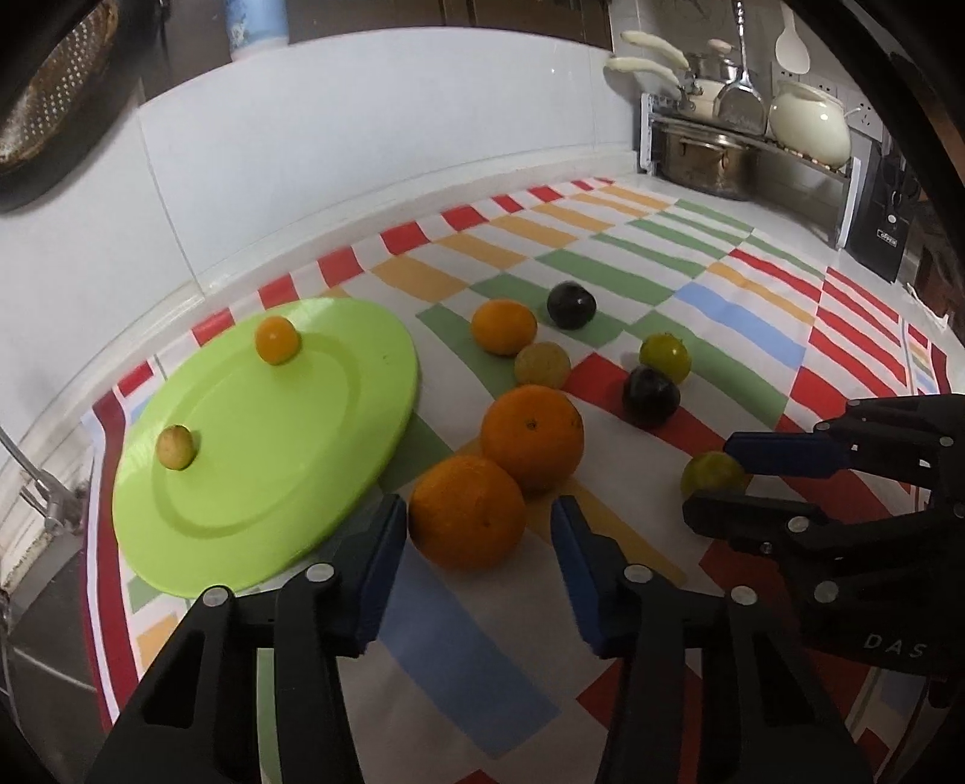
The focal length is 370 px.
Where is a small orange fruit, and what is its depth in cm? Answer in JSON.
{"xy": [467, 510], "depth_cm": 10.9}
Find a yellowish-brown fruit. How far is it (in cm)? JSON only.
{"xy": [175, 453], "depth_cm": 16.0}
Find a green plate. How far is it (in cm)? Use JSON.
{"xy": [293, 442], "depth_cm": 17.5}
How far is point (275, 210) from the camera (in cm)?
26.9
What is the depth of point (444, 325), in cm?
23.6
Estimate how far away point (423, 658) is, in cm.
10.5
